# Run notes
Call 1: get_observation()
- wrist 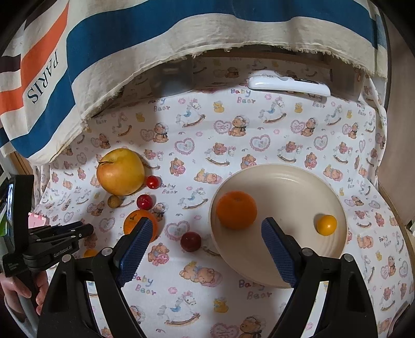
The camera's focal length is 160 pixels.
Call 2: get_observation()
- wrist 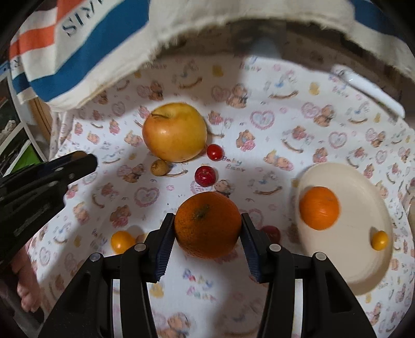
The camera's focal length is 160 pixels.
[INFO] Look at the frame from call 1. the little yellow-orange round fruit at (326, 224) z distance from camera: 0.157 meters.
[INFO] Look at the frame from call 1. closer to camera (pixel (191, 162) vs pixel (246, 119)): Pixel (246, 119).
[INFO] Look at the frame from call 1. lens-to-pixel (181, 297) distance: 0.139 meters.
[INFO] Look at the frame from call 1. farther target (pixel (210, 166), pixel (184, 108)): Pixel (210, 166).
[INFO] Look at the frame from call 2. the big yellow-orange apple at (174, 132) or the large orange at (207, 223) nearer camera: The large orange.
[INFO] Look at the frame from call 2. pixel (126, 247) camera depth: 0.135 meters.
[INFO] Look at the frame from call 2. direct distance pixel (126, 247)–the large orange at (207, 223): 0.103 meters.
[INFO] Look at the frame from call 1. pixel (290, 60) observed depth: 0.264 meters.
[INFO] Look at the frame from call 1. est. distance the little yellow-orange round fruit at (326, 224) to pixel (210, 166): 0.215 meters.
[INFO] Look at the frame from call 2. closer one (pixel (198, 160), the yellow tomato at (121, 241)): The yellow tomato at (121, 241).
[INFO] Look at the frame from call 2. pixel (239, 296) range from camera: 0.117 meters.
